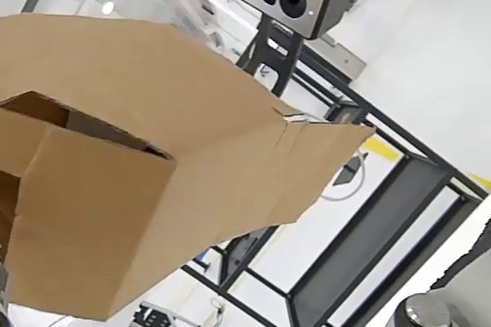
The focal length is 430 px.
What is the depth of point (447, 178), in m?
1.137
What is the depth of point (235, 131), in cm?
14.6
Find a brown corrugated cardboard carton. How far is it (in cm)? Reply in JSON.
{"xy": [117, 147], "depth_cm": 12.0}
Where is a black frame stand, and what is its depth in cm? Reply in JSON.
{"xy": [421, 180], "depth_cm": 121.0}
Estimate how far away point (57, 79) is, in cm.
12.7
